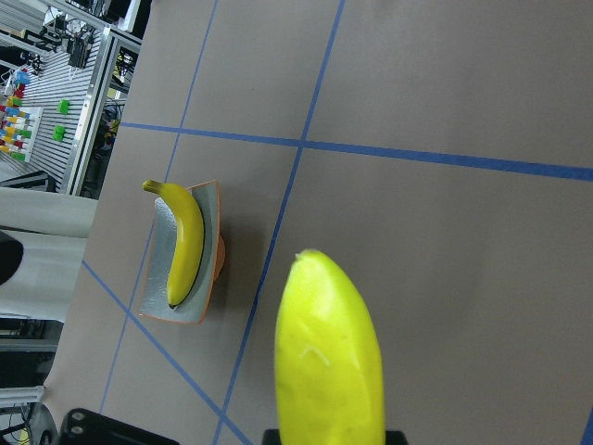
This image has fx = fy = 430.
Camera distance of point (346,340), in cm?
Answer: Roughly 13.1 cm
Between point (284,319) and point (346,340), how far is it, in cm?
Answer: Roughly 2.3 cm
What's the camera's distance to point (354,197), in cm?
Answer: Roughly 51.0 cm
